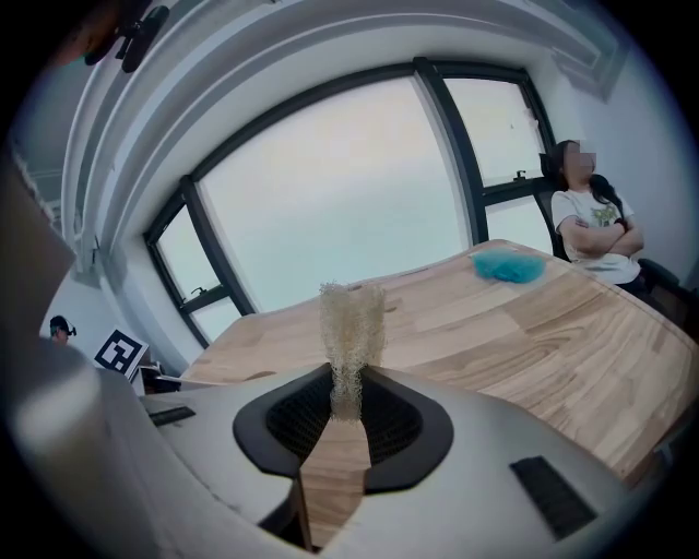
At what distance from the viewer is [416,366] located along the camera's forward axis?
24.6cm

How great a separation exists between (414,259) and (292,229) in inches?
29.45

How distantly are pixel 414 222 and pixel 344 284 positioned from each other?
557 mm

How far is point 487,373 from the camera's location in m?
0.178

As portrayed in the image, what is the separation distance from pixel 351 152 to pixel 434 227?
0.621 metres

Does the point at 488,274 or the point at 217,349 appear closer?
the point at 488,274

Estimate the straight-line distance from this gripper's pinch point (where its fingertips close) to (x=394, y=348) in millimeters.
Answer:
231

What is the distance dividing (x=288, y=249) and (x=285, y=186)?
14.66 inches

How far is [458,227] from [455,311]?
776 millimetres

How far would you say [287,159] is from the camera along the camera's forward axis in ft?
2.530

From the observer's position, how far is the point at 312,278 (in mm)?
1030

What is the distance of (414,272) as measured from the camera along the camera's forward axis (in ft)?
1.872

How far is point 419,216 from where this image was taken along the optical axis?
853 millimetres

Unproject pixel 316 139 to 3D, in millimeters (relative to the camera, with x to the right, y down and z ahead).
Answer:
(-180, -753, 724)

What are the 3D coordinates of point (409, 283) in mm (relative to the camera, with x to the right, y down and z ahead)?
(191, 15, 513)

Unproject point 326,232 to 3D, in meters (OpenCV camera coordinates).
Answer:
(-0.134, -0.266, 0.915)

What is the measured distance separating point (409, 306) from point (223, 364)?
61.2 centimetres

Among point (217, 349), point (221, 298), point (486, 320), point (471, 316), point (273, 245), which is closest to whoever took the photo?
point (486, 320)

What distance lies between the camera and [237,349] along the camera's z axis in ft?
1.625

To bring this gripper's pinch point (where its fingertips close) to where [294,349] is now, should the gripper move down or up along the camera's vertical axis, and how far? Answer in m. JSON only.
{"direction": "down", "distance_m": 0.137}

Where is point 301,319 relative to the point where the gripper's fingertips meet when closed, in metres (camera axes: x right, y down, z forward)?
(-0.158, 0.089, 0.445)

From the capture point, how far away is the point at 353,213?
870 millimetres

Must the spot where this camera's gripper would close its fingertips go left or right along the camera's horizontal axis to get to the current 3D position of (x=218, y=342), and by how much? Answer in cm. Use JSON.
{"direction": "left", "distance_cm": 57.8}

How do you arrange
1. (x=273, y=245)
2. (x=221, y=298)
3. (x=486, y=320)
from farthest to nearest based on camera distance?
(x=221, y=298) > (x=273, y=245) > (x=486, y=320)

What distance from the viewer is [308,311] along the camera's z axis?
23.27 inches

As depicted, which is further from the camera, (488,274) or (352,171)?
(352,171)

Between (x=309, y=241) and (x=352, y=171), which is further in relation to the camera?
(x=309, y=241)
